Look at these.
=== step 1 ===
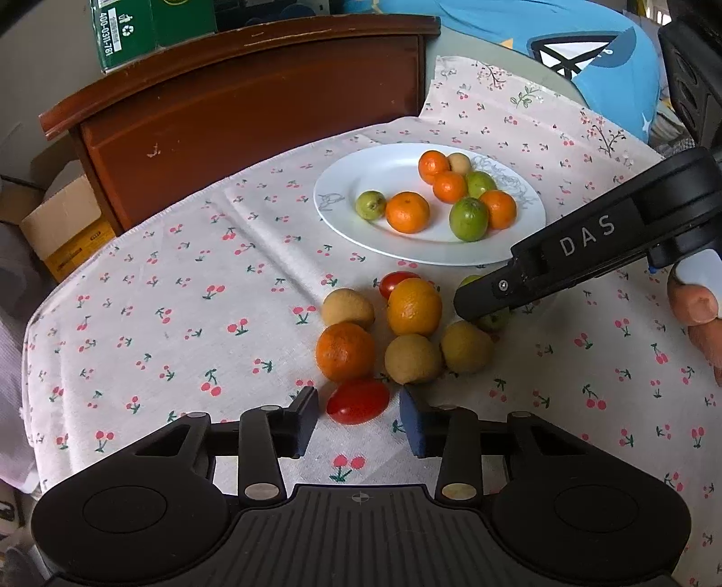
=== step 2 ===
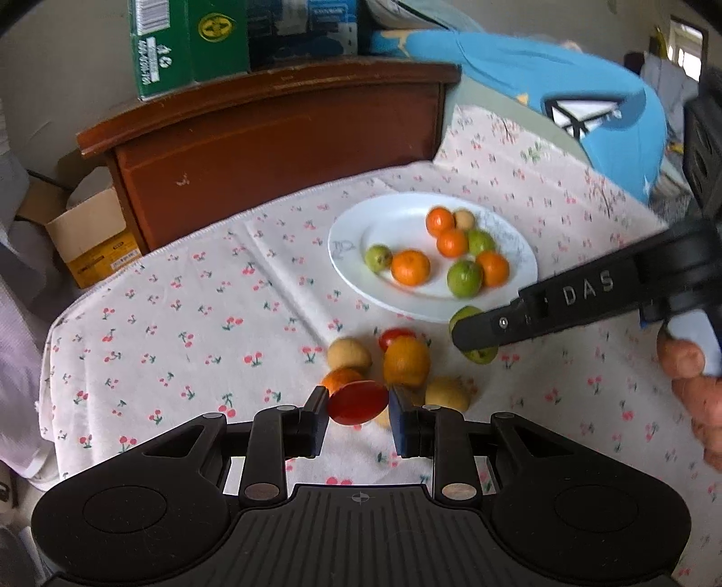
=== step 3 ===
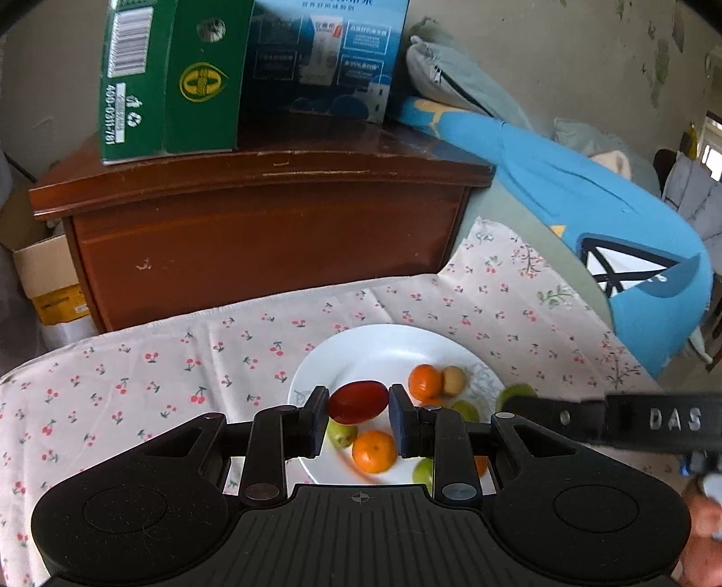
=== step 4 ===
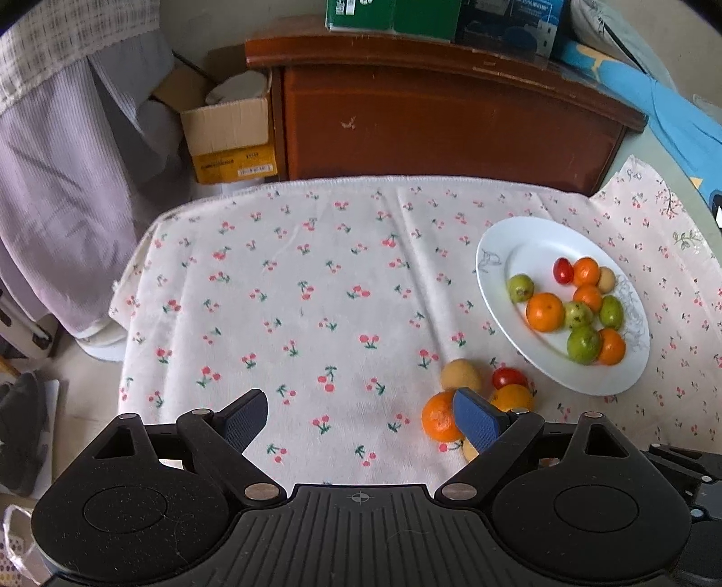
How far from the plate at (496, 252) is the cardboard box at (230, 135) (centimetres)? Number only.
37.1
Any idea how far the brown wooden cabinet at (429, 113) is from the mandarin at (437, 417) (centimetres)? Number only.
28.5
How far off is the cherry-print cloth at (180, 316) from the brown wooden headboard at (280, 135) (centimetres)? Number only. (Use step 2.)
22.4
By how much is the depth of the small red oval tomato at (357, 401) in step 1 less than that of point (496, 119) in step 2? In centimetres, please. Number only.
22.5
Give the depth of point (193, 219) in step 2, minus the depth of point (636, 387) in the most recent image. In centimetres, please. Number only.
11.0
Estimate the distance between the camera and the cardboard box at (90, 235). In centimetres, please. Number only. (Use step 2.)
35.2
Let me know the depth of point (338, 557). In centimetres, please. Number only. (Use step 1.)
4.4
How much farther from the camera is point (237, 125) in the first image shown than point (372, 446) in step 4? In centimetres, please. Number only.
10.3
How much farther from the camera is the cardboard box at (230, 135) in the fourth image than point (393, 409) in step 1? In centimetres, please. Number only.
22.7
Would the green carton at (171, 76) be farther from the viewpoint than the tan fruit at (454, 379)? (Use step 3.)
No.
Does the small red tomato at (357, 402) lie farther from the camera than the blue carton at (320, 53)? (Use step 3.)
No.
